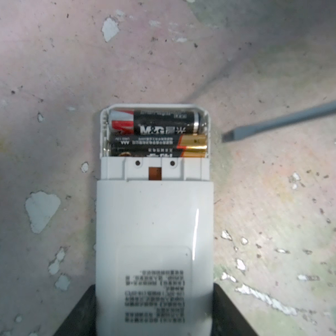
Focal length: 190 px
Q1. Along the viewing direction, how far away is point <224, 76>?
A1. Roughly 109 millimeters

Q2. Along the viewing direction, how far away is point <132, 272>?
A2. Roughly 76 millimeters

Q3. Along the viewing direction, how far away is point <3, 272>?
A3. Roughly 88 millimeters

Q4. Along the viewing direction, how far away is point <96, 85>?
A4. Roughly 103 millimeters

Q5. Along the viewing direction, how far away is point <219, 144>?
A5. Roughly 104 millimeters

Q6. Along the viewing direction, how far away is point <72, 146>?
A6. Roughly 98 millimeters

